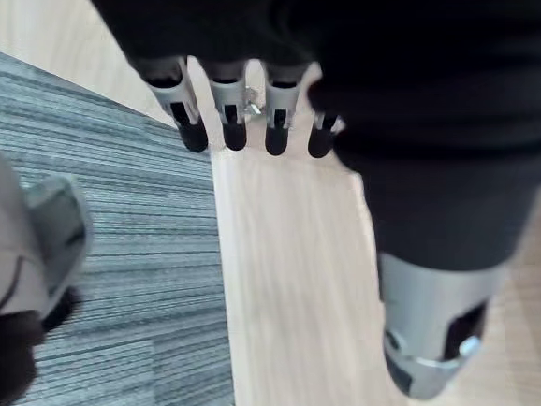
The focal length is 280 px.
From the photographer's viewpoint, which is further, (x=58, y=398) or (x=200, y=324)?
(x=200, y=324)

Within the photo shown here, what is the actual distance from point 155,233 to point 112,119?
0.658 ft

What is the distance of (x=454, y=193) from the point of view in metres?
0.040

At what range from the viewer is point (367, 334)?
1.757 ft

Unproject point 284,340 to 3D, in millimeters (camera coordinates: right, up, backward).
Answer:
(21, -211, -431)

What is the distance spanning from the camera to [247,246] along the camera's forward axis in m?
0.454

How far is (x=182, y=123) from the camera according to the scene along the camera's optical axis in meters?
0.137

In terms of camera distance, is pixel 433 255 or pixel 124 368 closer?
pixel 433 255

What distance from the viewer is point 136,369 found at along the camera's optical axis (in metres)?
0.366

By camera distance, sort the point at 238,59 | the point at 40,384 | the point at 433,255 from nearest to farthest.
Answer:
the point at 433,255
the point at 238,59
the point at 40,384

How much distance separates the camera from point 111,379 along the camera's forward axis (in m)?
0.348

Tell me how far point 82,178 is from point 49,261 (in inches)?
11.77

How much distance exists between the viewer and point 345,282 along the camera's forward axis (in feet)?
1.811

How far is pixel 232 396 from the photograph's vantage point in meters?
0.427

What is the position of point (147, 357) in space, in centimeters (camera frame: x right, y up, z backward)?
(-16.7, -20.9, -37.9)

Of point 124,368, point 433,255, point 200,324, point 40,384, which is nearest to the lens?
point 433,255

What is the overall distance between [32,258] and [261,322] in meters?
0.348

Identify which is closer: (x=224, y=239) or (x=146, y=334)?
(x=146, y=334)

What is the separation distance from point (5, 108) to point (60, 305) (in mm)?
273

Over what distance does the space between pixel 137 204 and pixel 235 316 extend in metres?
0.235

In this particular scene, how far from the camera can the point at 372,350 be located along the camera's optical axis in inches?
20.80

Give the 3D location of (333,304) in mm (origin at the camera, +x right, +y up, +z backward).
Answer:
(116, -186, -513)

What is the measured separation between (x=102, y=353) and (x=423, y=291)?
42.3cm
